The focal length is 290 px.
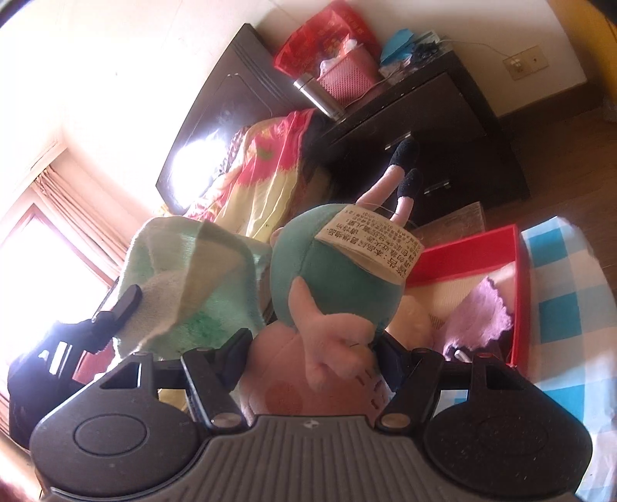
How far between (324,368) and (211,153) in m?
1.541

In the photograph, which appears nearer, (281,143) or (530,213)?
(530,213)

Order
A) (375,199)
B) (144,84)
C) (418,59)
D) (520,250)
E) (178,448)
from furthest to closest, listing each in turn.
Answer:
(144,84), (418,59), (520,250), (375,199), (178,448)

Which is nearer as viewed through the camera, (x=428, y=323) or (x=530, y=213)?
(x=428, y=323)

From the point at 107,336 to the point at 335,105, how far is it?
0.854 metres

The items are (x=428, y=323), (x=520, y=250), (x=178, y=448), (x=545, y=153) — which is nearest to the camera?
(x=178, y=448)

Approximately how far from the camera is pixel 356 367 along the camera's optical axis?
0.090 meters

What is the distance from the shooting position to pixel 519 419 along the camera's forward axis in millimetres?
47

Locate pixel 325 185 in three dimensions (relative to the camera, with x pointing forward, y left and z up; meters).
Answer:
(0.871, -0.046, 0.257)

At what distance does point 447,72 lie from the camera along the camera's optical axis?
1.595ft

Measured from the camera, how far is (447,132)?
60.5 cm

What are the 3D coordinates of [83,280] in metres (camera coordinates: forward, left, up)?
(2.194, 2.246, -0.117)

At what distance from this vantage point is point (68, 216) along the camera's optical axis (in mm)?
2066

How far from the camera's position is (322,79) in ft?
2.557

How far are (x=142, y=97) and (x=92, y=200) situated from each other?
161.7 centimetres

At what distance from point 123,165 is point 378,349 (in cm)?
261.5

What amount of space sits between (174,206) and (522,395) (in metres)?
2.251

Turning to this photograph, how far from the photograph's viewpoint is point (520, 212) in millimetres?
643

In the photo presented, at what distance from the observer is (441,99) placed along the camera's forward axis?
54.3 cm

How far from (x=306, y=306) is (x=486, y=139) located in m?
0.730

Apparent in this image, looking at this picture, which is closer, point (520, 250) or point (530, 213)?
point (520, 250)

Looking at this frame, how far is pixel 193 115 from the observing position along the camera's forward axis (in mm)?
1254

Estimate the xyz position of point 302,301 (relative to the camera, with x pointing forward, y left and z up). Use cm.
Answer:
(10.1, 0.3, -1.1)
